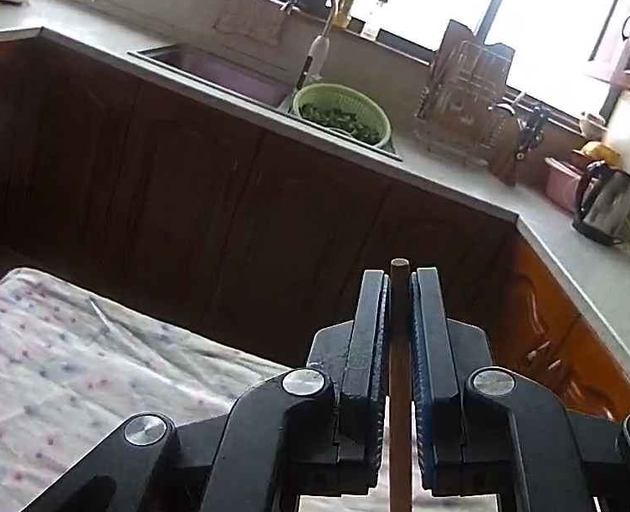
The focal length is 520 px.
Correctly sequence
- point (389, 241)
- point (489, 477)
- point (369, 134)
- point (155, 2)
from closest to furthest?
point (489, 477), point (389, 241), point (369, 134), point (155, 2)

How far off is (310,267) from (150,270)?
480 millimetres

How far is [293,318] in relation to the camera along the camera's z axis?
4.975ft

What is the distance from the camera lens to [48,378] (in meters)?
0.405

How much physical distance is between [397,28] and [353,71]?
314 millimetres

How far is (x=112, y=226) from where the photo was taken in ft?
4.682

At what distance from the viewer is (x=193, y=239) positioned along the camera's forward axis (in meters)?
1.425

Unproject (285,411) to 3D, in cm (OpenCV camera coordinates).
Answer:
(-0.5, 2.4, 7.7)

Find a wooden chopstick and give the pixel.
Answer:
[400, 505]

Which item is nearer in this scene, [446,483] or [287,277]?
[446,483]

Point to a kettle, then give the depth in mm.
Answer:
[601, 202], 1353 mm

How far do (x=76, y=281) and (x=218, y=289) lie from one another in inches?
18.93

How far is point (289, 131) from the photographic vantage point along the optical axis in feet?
4.134

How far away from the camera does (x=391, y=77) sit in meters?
1.701

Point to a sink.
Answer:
(218, 68)

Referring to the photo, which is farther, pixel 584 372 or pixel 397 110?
pixel 397 110

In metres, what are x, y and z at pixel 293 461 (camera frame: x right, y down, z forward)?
(-0.004, 0.030, 0.072)

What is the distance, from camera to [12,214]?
1432mm

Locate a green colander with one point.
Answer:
[343, 113]

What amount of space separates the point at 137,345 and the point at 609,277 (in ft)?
3.448

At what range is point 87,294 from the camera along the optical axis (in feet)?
1.675
